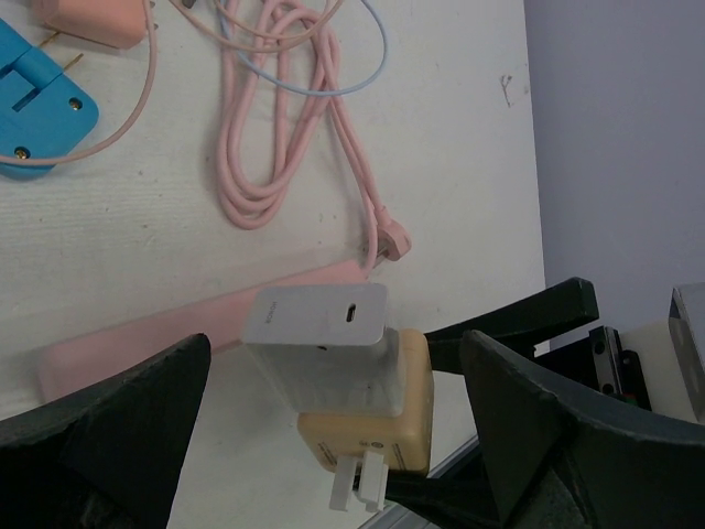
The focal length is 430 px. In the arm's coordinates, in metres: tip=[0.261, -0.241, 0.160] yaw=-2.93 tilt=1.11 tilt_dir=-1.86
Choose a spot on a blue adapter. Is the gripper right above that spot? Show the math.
Blue adapter: pixel (47, 115)
Where the gripper would land: (324, 337)
Gap right in the image ≈ -0.065 m
Gap up in the image ≈ 0.099 m
Image right, in the arm's axes = (cos(yaw), sin(yaw)) = (cos(-2.93), sin(-2.93)) = (-0.978, -0.210)
Image up, in the arm's axes = (-sin(yaw), cos(yaw)) = (0.210, -0.978)
Move = gap right × image right + gap up × image up = -0.065 × (-0.978, -0.210) + 0.099 × (0.210, -0.978) = (0.084, -0.083) m
Goal = tip + move = (0.261, -0.241) + (0.084, -0.083) = (0.345, -0.324) m
Distance to move = √(0.084² + (-0.083)²) = 0.118 m
Lined up (within 0.02 m)? 0.118 ≥ 0.02, so no
